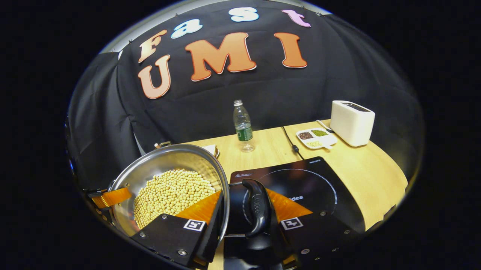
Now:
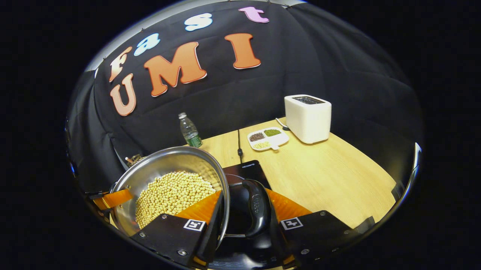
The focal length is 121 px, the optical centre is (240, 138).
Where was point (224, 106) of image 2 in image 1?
[269, 101]
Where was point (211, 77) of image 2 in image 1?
[258, 70]
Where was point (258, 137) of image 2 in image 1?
[306, 135]
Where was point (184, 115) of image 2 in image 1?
[240, 103]
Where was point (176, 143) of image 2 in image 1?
[210, 133]
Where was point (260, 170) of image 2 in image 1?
[327, 166]
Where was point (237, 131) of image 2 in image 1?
[282, 128]
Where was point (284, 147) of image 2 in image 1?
[333, 147]
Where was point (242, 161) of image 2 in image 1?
[300, 157]
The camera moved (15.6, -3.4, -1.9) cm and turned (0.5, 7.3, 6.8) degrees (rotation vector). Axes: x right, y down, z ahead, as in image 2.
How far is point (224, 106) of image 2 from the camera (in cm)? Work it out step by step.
Same point in image 1: (269, 101)
Lens distortion: too large to triangulate
Depth ~ 70.5 cm
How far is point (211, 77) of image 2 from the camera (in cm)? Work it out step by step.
Same point in image 1: (258, 70)
Lens distortion: too large to triangulate
Depth ~ 60.3 cm
